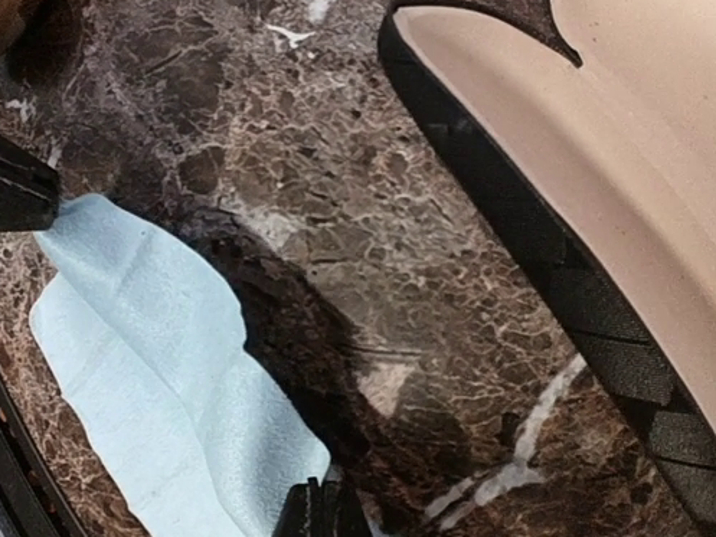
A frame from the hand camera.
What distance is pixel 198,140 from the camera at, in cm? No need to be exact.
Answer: 15 centimeters.
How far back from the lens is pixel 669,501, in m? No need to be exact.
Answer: 0.10 meters.
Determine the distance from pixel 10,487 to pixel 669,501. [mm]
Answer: 239 millimeters.
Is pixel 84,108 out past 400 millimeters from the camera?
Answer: No.
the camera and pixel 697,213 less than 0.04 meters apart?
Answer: No.
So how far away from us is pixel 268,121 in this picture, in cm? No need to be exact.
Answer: 14 centimeters.
